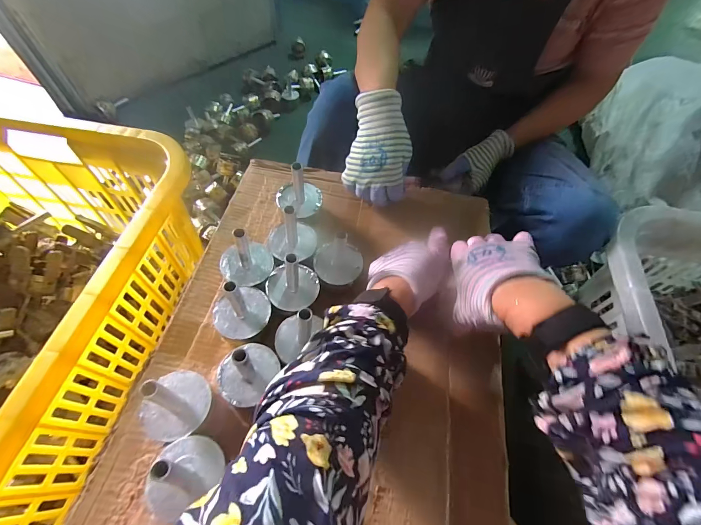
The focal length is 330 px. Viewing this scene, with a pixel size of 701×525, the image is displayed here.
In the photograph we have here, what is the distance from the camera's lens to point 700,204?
89.9 cm

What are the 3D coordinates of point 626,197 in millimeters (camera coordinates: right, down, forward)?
(738, -175, 875)

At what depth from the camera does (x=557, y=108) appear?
592 millimetres

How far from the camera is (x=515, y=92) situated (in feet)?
1.922

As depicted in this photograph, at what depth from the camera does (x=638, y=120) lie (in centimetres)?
92.1

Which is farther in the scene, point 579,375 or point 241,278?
point 241,278

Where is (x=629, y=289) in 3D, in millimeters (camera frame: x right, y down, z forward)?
(339, 33, 398)

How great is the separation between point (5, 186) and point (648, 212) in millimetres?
1126

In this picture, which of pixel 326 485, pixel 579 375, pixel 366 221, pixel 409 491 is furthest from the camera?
pixel 366 221

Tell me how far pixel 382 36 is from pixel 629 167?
82.0cm

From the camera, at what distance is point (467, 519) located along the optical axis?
0.302 meters

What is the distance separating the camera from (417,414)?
0.356m

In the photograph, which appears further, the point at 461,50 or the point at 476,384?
the point at 461,50

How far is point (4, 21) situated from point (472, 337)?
144.1 cm

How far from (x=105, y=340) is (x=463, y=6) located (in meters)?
0.752

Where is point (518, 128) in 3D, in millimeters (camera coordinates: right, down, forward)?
(318, -254, 619)

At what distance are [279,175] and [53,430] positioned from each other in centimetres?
42.3

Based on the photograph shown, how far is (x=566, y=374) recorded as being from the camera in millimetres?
231

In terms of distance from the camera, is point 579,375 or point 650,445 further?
point 579,375

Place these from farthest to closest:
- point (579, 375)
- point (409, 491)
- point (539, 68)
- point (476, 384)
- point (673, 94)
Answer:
point (673, 94), point (539, 68), point (476, 384), point (409, 491), point (579, 375)

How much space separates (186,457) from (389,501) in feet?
0.628

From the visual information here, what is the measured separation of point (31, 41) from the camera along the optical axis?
95.5cm

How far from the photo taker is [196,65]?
4.021 ft
